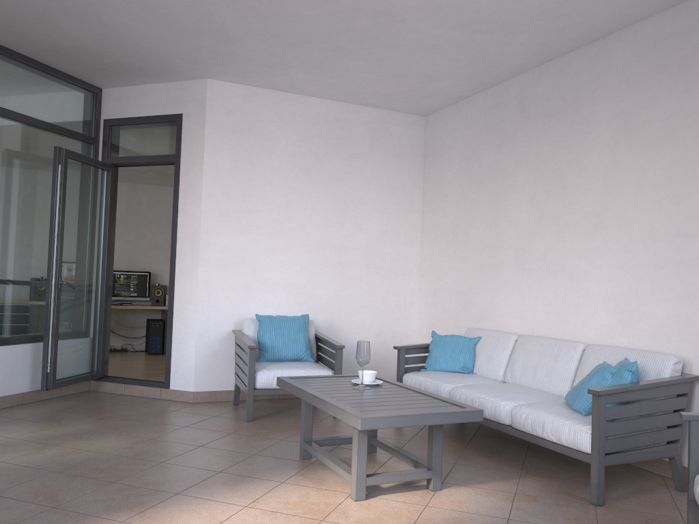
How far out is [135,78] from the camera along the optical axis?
5.52 meters

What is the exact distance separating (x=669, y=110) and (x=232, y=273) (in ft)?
12.0

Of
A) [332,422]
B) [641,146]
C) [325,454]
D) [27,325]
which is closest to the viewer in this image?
[325,454]

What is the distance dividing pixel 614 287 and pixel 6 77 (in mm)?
4919

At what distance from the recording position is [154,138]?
5647 millimetres

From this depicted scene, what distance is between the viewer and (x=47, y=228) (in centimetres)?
531

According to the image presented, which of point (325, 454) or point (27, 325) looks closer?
point (325, 454)

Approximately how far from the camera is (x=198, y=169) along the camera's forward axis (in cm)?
544

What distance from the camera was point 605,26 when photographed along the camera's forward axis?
4.10 metres

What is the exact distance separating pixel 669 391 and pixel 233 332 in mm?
3480

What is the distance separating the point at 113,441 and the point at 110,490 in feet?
3.18

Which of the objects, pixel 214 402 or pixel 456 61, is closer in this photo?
pixel 456 61

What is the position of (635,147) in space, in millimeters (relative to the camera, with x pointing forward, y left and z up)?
(3978, -1882, 756)

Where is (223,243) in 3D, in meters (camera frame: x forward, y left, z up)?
(5.48, 1.14, 0.16)

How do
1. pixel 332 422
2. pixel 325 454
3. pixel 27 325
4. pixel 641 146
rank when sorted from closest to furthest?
pixel 325 454 → pixel 641 146 → pixel 332 422 → pixel 27 325

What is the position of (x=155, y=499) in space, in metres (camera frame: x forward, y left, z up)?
(3.00, 0.96, -1.17)

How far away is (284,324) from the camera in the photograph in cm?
525

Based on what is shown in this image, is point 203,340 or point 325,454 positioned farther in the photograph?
point 203,340

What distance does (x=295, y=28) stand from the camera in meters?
4.30

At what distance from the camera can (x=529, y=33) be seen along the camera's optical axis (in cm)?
423

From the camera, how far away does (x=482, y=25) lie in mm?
4142

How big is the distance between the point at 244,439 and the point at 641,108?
136 inches

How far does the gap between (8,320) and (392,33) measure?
3.80m
